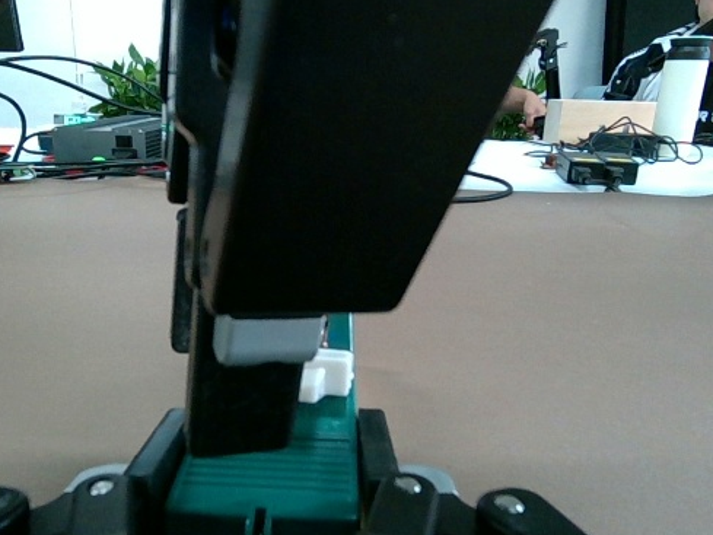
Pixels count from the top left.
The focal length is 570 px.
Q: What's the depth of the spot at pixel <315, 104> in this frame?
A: Around 7.3cm
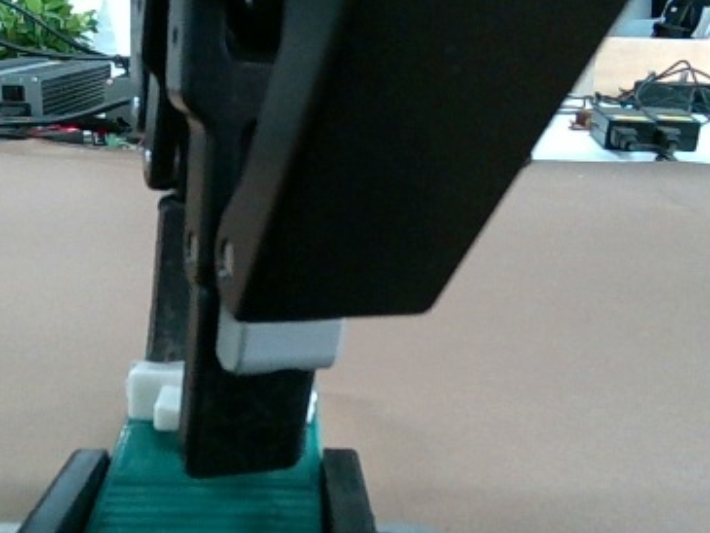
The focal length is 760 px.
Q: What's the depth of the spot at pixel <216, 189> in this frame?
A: Around 11.3cm
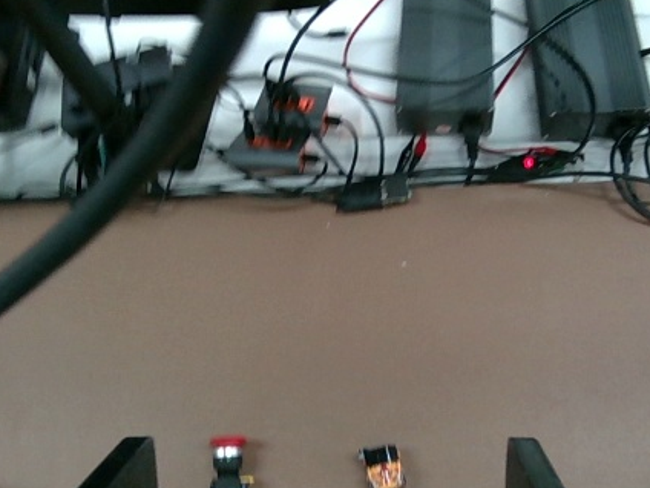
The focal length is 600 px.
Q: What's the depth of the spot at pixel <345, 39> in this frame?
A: Around 85.0cm
